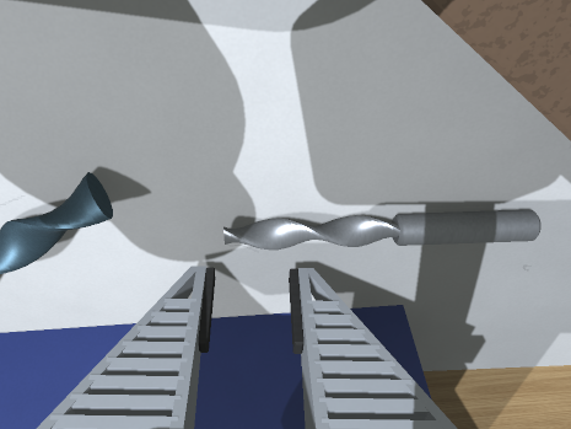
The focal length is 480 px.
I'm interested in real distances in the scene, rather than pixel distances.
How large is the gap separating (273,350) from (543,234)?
0.271ft

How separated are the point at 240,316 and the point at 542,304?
0.098 metres

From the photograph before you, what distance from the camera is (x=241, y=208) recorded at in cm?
12.0

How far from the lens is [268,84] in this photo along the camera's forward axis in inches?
3.78

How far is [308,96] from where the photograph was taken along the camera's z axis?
0.325 feet

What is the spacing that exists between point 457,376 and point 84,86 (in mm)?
177

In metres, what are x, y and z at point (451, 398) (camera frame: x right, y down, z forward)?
(0.071, 0.080, 0.215)

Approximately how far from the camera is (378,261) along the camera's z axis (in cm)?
14.0

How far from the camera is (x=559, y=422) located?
0.244 m

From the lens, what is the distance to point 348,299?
15.3cm

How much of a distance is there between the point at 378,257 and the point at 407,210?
1.9 centimetres

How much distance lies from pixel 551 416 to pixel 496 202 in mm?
164

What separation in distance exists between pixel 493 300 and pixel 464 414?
0.097 metres

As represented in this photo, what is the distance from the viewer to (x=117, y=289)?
0.459 ft

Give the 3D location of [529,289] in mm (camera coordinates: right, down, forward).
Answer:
(76, 23, 156)

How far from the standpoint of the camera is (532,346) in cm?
18.3

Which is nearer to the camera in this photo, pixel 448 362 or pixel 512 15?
pixel 512 15

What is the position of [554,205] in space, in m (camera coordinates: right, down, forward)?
(0.069, -0.002, 0.129)

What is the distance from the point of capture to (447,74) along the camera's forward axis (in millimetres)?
98
